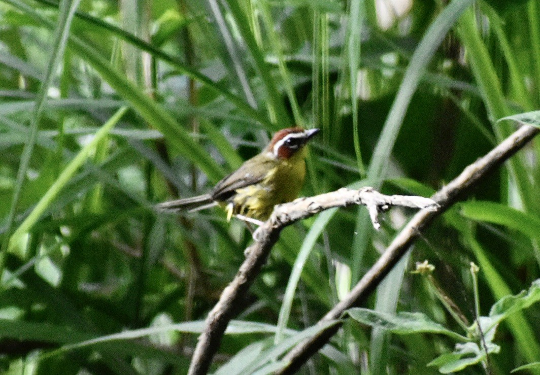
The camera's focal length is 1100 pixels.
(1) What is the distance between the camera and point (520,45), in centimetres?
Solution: From where the picture was taken, point (520,45) is about 80.0 centimetres away.
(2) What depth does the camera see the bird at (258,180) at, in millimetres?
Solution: In this image, the depth of the bird at (258,180) is roughly 797 millimetres.
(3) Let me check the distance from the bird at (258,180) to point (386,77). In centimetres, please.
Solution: A straight line from the bird at (258,180) to point (386,77) would be 16.0 centimetres long.
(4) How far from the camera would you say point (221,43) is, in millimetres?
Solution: The range from the camera to point (221,43) is 723 millimetres.
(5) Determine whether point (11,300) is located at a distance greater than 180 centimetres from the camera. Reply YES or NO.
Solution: NO
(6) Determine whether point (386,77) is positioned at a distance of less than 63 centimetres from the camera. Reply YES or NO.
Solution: NO
